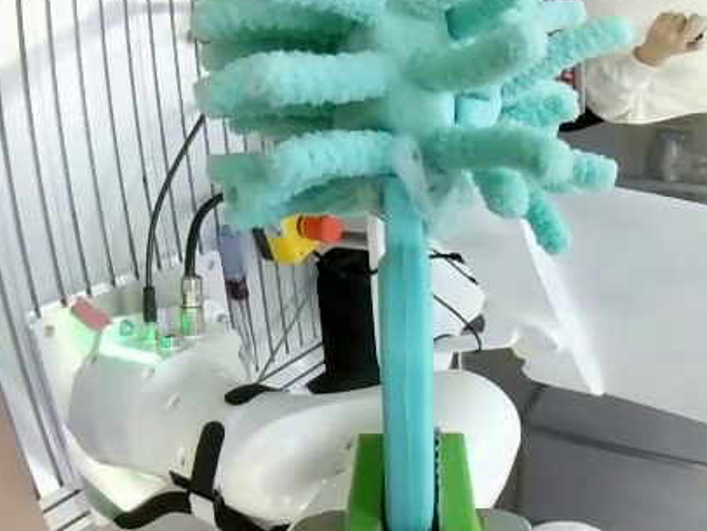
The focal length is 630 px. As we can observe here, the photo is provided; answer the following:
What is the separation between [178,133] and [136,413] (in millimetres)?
297

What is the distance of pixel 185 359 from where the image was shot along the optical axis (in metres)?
0.558

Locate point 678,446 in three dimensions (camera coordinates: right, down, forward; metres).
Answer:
(1.451, 0.789, 2.480)

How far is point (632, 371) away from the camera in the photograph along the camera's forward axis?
0.849 meters

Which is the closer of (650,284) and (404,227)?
(404,227)

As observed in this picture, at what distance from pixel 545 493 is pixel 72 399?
2.866 metres

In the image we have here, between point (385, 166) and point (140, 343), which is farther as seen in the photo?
point (140, 343)

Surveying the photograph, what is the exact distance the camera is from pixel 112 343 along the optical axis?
0.573 meters

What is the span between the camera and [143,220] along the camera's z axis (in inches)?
24.47

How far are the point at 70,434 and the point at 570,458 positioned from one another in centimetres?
273.5

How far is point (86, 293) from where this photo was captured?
1.880 ft

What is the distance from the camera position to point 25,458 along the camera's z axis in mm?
533

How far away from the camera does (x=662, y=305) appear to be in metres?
0.641

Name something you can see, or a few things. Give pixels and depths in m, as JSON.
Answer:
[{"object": "handle", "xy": [406, 399], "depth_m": 0.113}]

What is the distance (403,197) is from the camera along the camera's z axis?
10.8cm

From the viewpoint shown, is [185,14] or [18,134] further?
[185,14]

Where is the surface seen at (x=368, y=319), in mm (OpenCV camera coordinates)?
(20, 74, 866)

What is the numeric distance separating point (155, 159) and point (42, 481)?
0.347 meters
